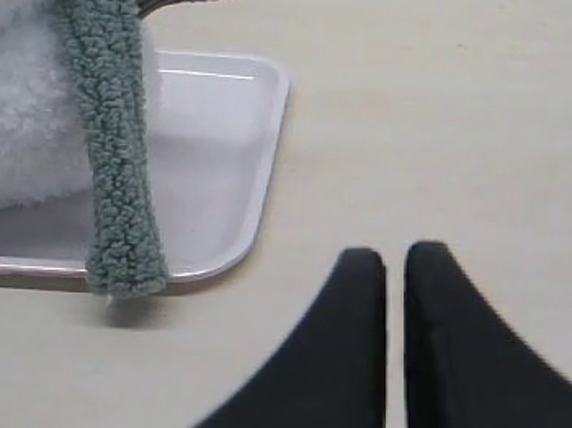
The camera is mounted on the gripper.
Please compare the spot at pixel (381, 95) and the spot at pixel (433, 322) and say which is nearer to the camera.
Answer: spot at pixel (433, 322)
whether the spot at pixel (82, 396) is farther from the viewer than the spot at pixel (378, 108)
True or false?
Answer: false
please estimate depth for the spot at pixel (116, 82)
[mm] Digits only.
Answer: 337
Is the spot at pixel (339, 102) farther from the camera than the spot at pixel (98, 412)? True or false?
Answer: true
